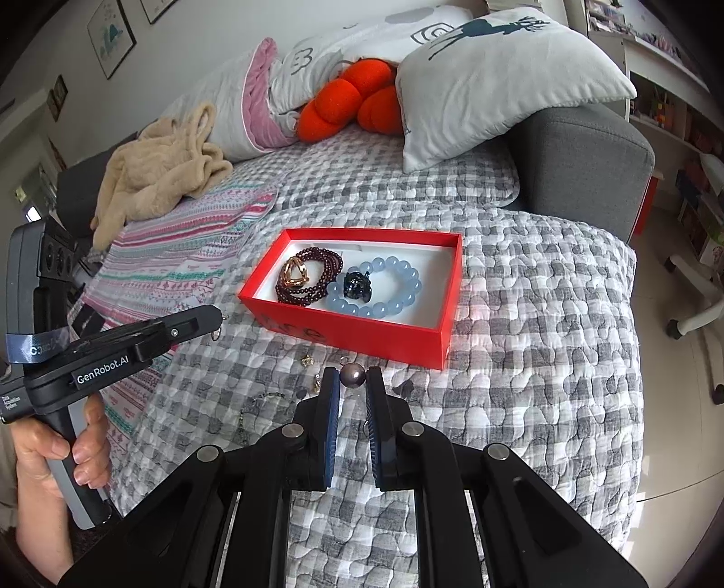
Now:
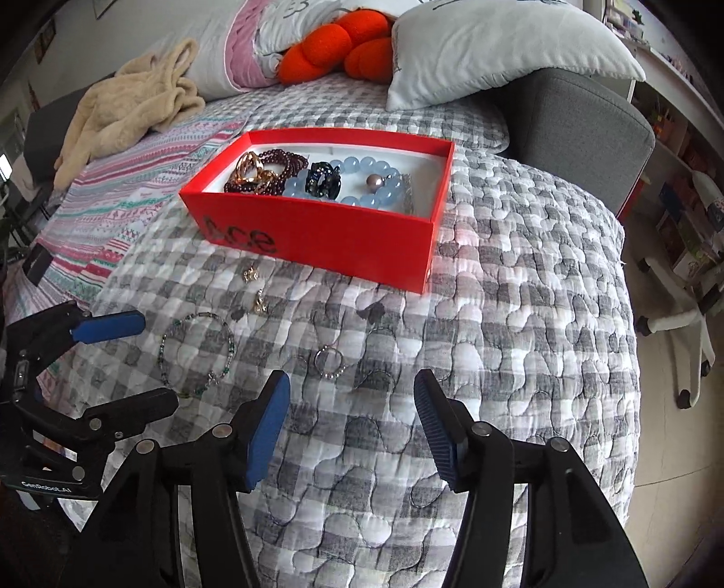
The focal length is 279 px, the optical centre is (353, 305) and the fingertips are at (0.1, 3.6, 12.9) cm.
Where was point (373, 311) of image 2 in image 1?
[404, 387]
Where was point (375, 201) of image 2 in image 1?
[399, 304]
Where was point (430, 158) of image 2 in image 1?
[442, 250]
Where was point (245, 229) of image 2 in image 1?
[298, 326]
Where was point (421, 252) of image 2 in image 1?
[436, 347]
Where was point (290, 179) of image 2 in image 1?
[331, 284]
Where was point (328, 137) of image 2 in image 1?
[356, 236]
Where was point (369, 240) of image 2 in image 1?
[397, 340]
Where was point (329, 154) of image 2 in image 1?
[359, 251]
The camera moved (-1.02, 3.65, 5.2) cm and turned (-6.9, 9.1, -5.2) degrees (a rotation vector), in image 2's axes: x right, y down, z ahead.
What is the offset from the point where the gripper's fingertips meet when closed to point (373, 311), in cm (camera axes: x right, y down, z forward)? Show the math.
Match in image 1: (404, 387)
Lens distortion: too large to triangulate
Estimated depth ≈ 16.3 cm
Right of the camera = (x − centre x) × depth ÷ focal length = (373 − 353) × 16.3 ÷ 279 = 1.2 cm
Down from the camera = (y − centre y) × depth ÷ focal length = (311 − 305) × 16.3 ÷ 279 = 0.4 cm
Offset = (right, down, depth) − fingertips = (1.2, 0.4, 16.3) − (0.1, 3.6, 12.9) = (1.1, -3.2, 3.4) cm
Between the fingers? no
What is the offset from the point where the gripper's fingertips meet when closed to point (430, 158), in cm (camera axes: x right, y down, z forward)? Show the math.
Match in image 1: (442, 250)
Lens distortion: too large to triangulate
Estimated depth ≈ 17.0 cm
Right of the camera ≈ 5.4 cm
Down from the camera ≈ -10.3 cm
Offset = (right, down, depth) − fingertips = (5.4, -10.3, 17.0) − (0.1, 3.6, 12.9) = (5.3, -13.9, 4.1) cm
Between the fingers? no
